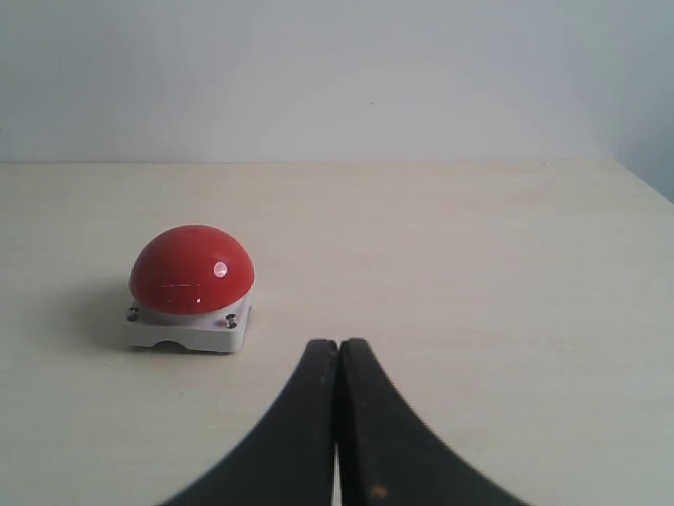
The estimated depth of the spot at <179, 316> from the camera is 388 mm.
As the crow flies, the spot at <628, 489> to the spot at <132, 453> is 297 mm.
From where the picture was taken, the spot at <83, 392> is about 367 mm away.
The spot at <108, 17> appears at a camera distance of 594 mm.
In this image, the depth of the spot at <626, 138> is roughly 686 mm.
The photo places the spot at <132, 453> at a depth of 324 mm.
